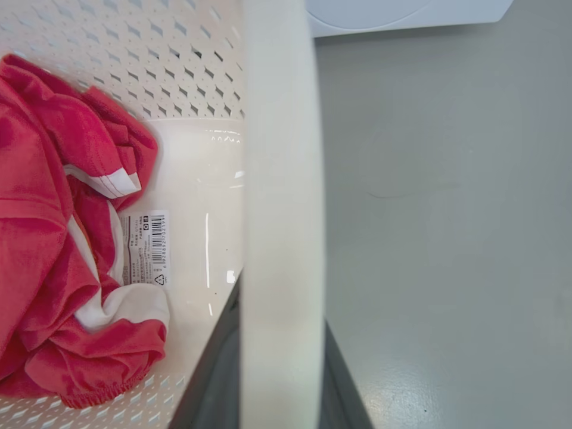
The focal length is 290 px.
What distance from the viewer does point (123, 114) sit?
177mm

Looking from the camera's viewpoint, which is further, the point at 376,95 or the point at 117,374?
the point at 376,95

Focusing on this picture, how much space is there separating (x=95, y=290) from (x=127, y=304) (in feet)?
0.066

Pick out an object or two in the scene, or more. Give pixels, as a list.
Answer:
- washing machine (391, 14)

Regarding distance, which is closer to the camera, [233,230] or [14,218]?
[14,218]

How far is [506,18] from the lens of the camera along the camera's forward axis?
0.206 metres

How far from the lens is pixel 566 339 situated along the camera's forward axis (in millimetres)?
174

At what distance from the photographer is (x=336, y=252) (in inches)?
8.09

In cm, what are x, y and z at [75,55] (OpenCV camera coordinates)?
(-10.6, -8.0, 14.6)

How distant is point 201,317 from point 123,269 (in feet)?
0.202

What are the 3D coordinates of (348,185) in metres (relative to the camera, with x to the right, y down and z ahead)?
(0.043, -0.019, 0.208)

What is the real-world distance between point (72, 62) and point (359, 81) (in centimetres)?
17.5

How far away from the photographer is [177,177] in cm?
19.5

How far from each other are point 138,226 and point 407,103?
19.9 cm

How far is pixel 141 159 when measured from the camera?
0.604ft

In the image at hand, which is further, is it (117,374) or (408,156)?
(408,156)

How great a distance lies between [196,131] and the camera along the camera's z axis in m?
0.195

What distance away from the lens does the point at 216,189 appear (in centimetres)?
19.7
